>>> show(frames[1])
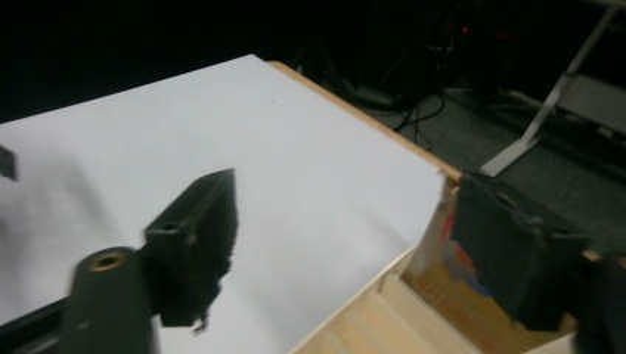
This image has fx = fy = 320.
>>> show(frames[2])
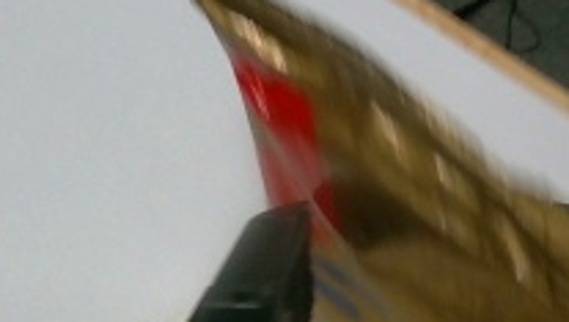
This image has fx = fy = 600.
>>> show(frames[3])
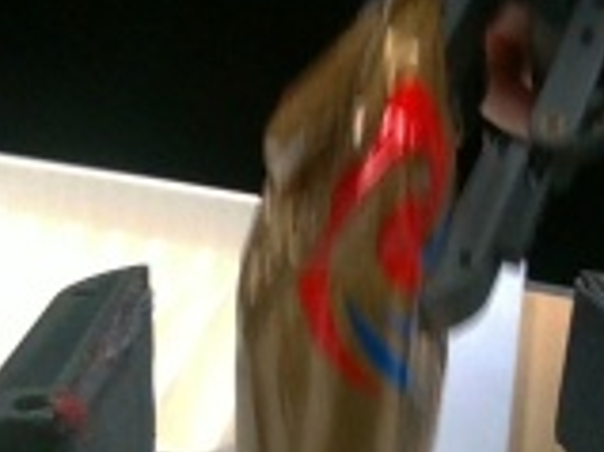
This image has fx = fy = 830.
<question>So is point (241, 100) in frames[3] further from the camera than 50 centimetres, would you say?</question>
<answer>yes</answer>
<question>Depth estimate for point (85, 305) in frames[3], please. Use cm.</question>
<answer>about 9.1 centimetres</answer>
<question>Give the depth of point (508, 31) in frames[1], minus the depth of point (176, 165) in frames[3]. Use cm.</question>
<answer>56.2 centimetres</answer>
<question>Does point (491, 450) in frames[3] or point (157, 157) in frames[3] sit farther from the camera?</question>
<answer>point (157, 157) in frames[3]</answer>
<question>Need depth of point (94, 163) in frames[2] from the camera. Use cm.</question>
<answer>about 32.5 centimetres</answer>
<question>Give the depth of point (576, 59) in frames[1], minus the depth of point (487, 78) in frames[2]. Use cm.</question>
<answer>86.6 centimetres</answer>
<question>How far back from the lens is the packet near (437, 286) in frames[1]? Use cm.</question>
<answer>about 23.6 centimetres</answer>
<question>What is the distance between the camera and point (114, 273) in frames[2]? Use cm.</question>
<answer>about 27.9 centimetres</answer>
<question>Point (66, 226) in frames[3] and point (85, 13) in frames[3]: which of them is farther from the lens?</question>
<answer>point (85, 13) in frames[3]</answer>
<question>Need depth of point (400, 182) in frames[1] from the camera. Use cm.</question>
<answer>about 43.3 centimetres</answer>
